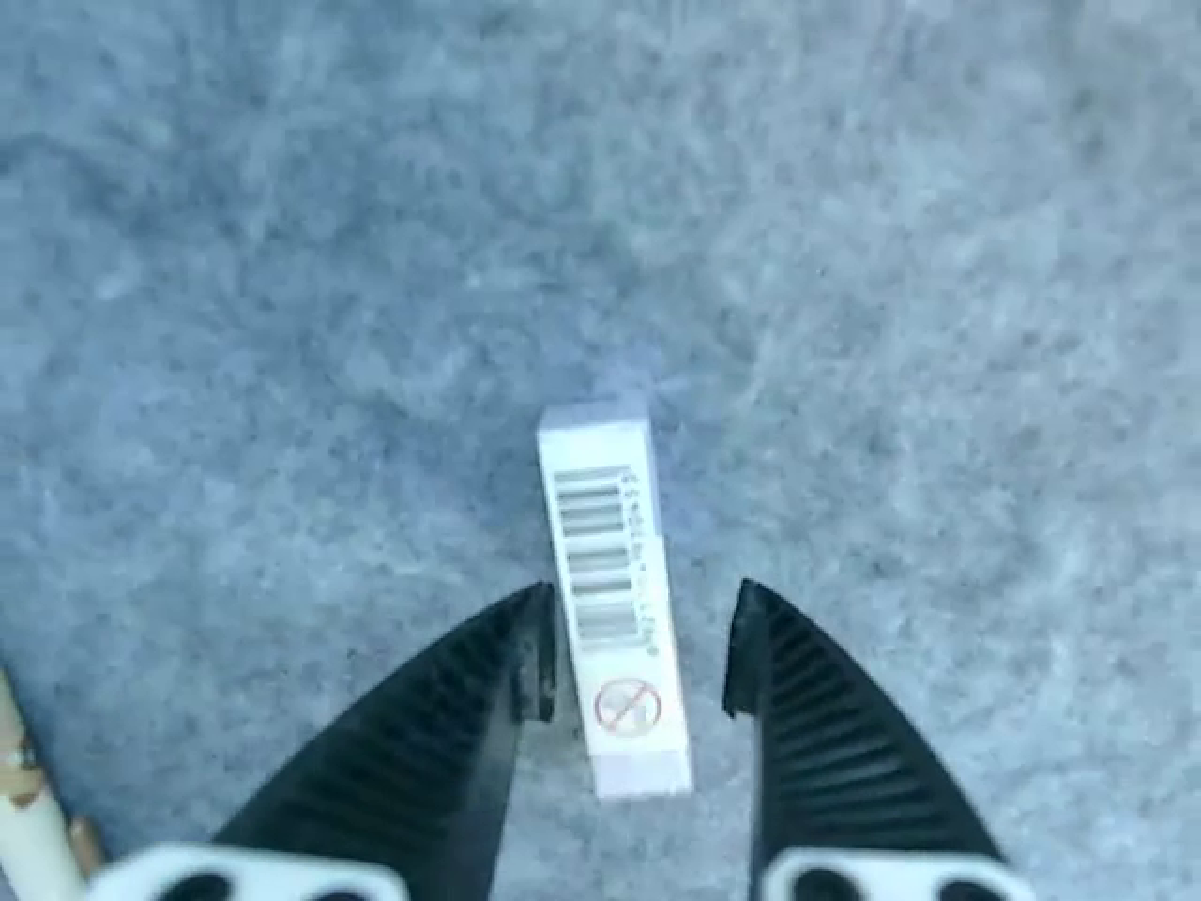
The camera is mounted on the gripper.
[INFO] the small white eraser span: 6 cm
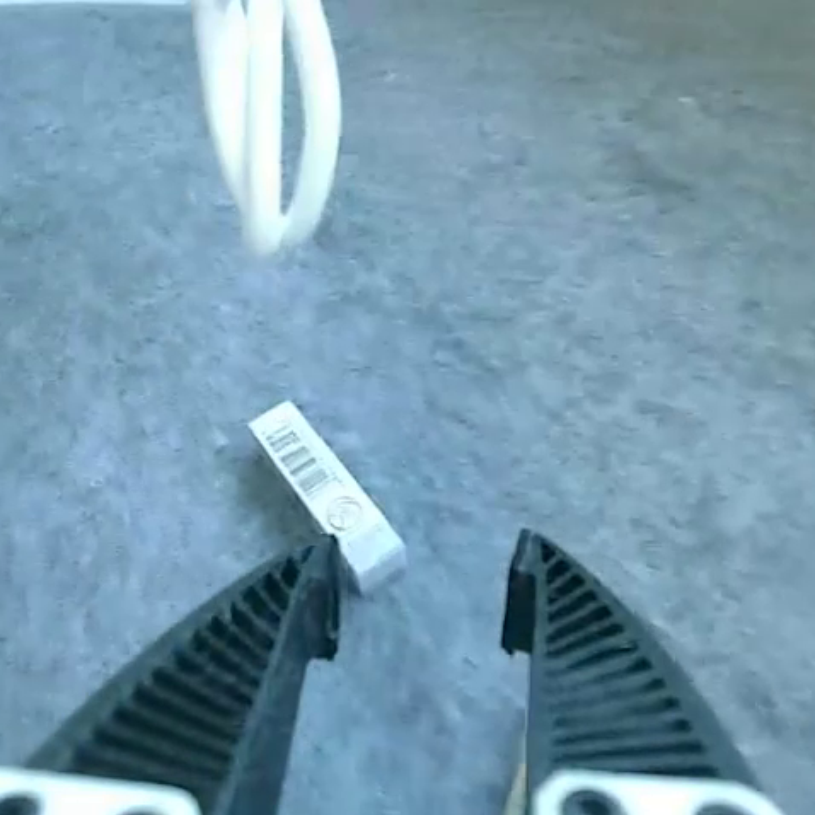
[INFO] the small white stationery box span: 6 cm
